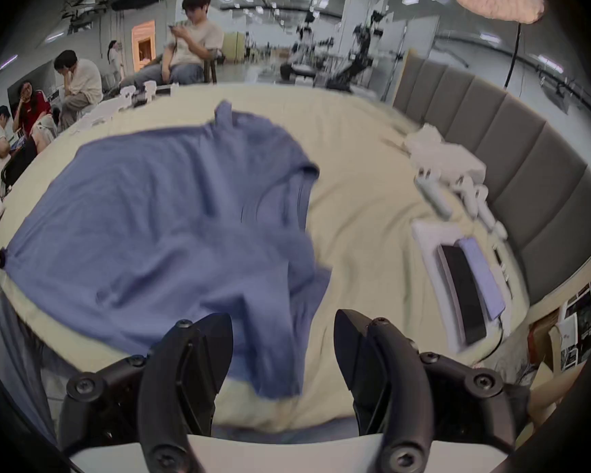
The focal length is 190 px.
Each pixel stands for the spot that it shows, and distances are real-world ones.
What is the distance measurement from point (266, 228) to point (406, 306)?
0.640ft

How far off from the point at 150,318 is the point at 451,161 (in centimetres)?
66.5

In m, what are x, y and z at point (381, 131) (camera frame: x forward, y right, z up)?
(0.529, 0.282, 0.337)

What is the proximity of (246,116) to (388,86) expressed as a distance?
345.6 centimetres

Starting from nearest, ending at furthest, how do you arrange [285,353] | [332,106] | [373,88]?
[285,353] → [332,106] → [373,88]

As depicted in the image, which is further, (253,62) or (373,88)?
(253,62)

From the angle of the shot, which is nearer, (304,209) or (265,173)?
(304,209)

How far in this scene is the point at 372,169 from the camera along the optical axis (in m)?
0.366

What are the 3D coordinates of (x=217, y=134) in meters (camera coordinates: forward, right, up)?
(0.356, -0.167, 0.218)

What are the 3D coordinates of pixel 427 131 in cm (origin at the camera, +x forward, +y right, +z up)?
(45.2, 41.6, 32.0)

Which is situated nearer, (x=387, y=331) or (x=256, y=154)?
(x=387, y=331)

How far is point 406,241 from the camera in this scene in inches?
10.30

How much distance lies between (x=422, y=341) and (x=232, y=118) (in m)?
0.546

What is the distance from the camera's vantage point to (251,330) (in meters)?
0.146

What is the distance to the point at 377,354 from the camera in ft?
0.218

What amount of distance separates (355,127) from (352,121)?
0.054 metres

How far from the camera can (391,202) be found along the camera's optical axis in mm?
311

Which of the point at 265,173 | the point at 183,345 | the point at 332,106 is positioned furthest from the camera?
the point at 332,106

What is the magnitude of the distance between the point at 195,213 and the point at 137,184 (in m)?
0.148

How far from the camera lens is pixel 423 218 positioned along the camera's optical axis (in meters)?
0.302

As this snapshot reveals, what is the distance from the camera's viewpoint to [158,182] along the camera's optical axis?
0.850ft

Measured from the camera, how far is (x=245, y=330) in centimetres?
15.1

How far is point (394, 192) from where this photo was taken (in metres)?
0.332
